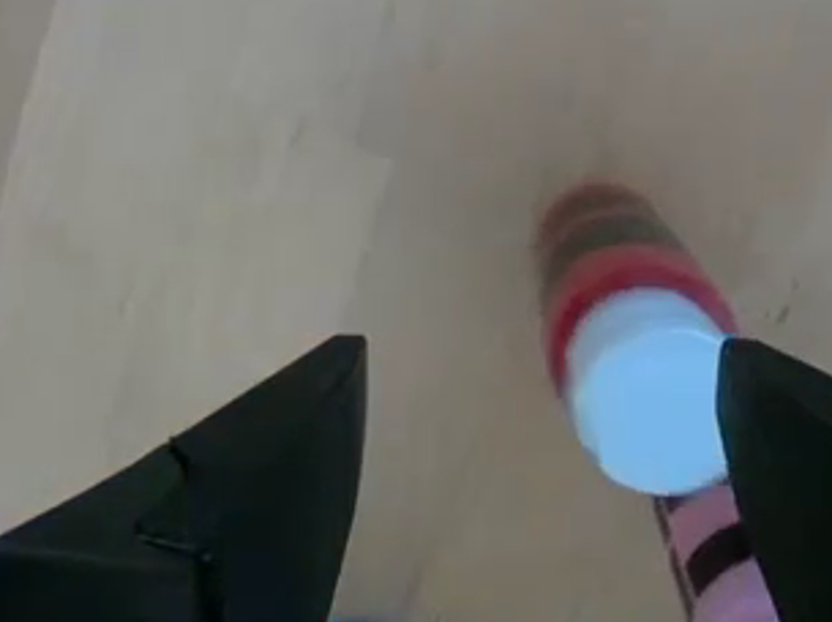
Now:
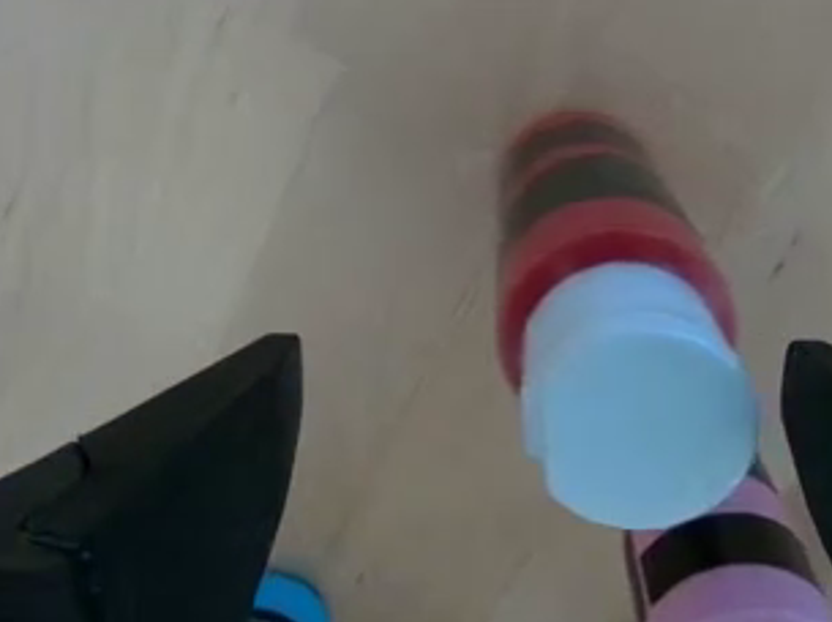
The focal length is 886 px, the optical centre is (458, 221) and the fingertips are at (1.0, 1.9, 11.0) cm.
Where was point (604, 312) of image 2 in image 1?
[630, 323]
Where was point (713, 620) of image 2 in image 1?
[741, 605]
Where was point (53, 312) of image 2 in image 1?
[158, 390]
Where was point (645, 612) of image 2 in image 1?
[692, 609]
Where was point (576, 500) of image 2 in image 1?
[622, 473]
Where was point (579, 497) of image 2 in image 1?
[624, 472]
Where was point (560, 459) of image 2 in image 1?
[609, 447]
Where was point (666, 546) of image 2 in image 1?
[708, 552]
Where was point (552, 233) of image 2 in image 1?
[582, 273]
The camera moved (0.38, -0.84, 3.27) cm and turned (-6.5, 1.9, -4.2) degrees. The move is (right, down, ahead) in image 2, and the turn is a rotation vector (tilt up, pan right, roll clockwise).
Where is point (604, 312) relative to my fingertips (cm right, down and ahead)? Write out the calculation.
Match in image 1: (630, 323)
Lens distortion: small
With the camera's turn undone = (630, 323) rotated by (6.5, -1.9, 4.2) degrees = (594, 233)
Parallax in y = 233 - 312 = -79 px
Pixels from centre = 233 - 221 = 12 px
Depth = (focal length * move down - pixels from centre * move ahead) / parallax = (886 * (-0.84) - 12 * 3.27) / (-79) = (-744.24 - 39.24) / (-79) = -783.48 / (-79) = 9.9 cm
Right of the camera = (x - centre x) * depth / focal length = (604 - 458) * 9.9 / 886 = 1.6 cm
Down from the camera = (y - centre y) * depth / focal length = (312 - 221) * 9.9 / 886 = 1.0 cm
From the fingertips = (right, down, depth) - fingertips = (1.6, 1.0, 9.9) - (1.0, 1.9, 11.0) = (0.6, -0.9, -1.1) cm
Between the fingers? maybe
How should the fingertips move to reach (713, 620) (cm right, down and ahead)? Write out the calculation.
Match in image 1: (741, 605)
Lens distortion: small
With the camera's turn undone = (741, 605) rotated by (6.5, -1.9, 4.2) degrees = (674, 505)
Parallax in y = 505 - 620 = -115 px
Pixels from centre = 505 - 221 = 284 px
Depth = (focal length * move down - pixels from centre * move ahead) / parallax = (886 * (-0.84) - 284 * 3.27) / (-115) = (-744.24 - 928.68) / (-115) = -1672.92 / (-115) = 14.5 cm
Right of the camera = (x - centre x) * depth / focal length = (713 - 458) * 14.5 / 886 = 4.2 cm
Down from the camera = (y - centre y) * depth / focal length = (620 - 221) * 14.5 / 886 = 6.5 cm
From the fingertips = (right, down, depth) - fingertips = (4.2, 6.5, 14.5) - (1.0, 1.9, 11.0) = (3.2, 4.6, 3.5) cm
Between the fingers? no
